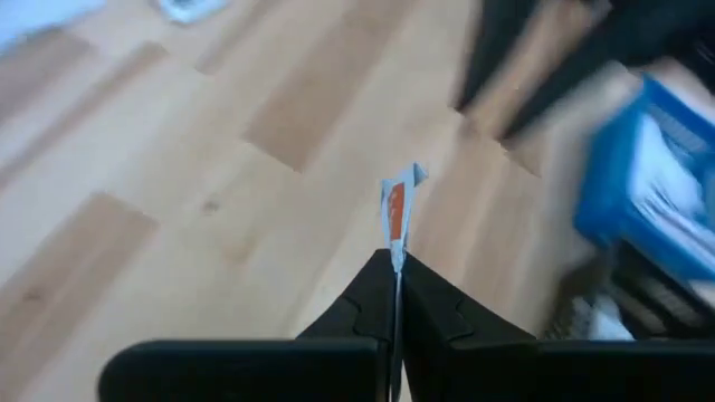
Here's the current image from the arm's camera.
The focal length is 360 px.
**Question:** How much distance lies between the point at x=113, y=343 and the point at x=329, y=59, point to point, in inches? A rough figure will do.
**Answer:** 9in

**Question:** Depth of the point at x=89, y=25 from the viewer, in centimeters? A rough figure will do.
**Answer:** 23cm

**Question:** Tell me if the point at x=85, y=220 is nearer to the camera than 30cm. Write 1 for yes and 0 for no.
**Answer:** 1

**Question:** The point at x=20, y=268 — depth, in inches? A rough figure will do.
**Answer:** 7in

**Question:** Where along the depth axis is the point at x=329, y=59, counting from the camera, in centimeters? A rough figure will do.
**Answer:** 28cm

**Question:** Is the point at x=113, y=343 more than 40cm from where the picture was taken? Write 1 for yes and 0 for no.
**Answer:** 0

